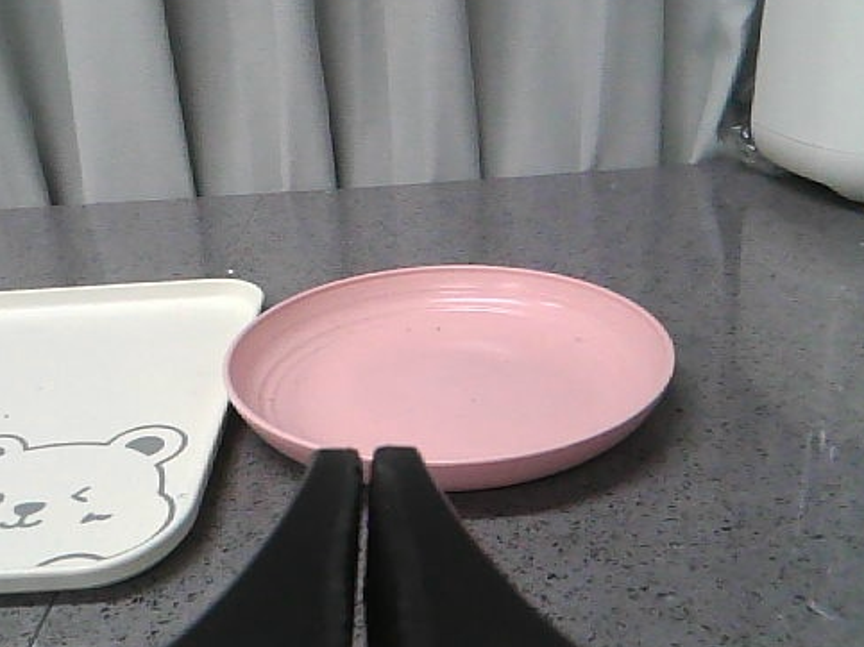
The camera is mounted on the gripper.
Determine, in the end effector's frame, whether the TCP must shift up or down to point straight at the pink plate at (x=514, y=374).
down
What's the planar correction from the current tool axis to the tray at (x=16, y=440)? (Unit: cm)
left: 15.1, then down: 13.1
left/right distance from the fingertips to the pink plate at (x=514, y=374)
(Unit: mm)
right: 72
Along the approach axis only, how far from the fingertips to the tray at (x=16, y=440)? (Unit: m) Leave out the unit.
0.245
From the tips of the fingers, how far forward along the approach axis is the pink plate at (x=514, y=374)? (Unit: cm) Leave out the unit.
27.1
